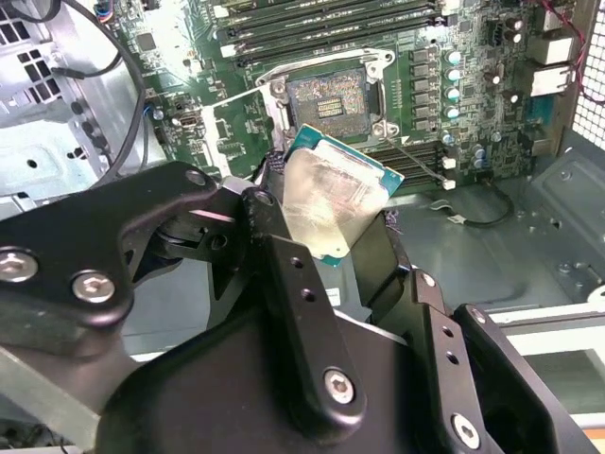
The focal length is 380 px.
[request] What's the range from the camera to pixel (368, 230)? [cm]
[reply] 15.2 cm
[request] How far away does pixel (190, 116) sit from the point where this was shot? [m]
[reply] 0.292 m
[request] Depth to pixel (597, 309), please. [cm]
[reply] 20.3 cm
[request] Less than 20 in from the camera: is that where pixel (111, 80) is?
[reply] Yes
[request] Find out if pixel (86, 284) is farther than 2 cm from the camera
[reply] Yes
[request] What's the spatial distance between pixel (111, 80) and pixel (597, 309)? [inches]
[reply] 14.3 in
